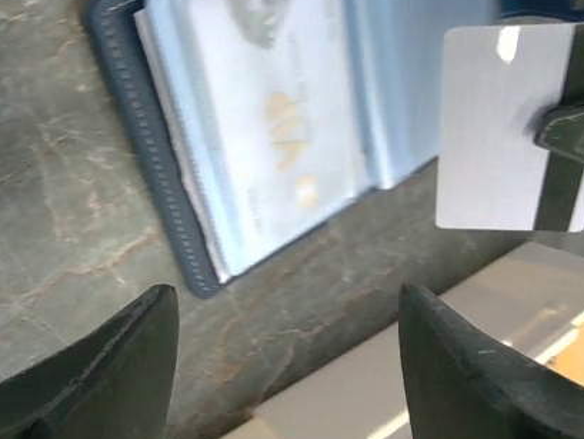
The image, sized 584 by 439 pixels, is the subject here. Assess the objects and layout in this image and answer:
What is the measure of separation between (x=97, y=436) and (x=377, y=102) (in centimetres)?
16.2

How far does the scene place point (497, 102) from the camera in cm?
18.8

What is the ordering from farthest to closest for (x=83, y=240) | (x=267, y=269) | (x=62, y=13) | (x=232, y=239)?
(x=267, y=269)
(x=232, y=239)
(x=83, y=240)
(x=62, y=13)

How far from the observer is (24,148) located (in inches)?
6.40

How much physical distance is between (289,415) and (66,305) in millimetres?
104

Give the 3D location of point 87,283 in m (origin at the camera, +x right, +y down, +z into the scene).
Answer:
(-0.062, 0.020, 0.188)

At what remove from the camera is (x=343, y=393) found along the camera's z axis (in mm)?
252

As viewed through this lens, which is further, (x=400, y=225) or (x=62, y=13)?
(x=400, y=225)

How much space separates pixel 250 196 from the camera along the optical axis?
20.0 cm

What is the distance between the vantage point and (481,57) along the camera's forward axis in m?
0.18

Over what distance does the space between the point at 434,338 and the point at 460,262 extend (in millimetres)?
209

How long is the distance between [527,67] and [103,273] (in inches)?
5.55

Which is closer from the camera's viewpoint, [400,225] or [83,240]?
[83,240]

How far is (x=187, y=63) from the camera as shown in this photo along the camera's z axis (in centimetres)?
16.9

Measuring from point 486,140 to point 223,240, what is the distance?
9.0cm

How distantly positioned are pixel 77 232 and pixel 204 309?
0.06 metres

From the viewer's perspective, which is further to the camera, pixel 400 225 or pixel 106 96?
pixel 400 225

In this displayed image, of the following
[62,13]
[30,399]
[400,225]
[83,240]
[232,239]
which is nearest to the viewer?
[30,399]

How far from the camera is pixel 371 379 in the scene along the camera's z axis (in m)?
0.26

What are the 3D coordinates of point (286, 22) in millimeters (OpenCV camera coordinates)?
(-2, -59, 184)

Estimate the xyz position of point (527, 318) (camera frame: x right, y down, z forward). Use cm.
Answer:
(10.6, 4.4, 27.7)

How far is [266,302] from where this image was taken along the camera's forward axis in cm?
23.7

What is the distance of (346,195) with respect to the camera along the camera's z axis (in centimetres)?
22.9
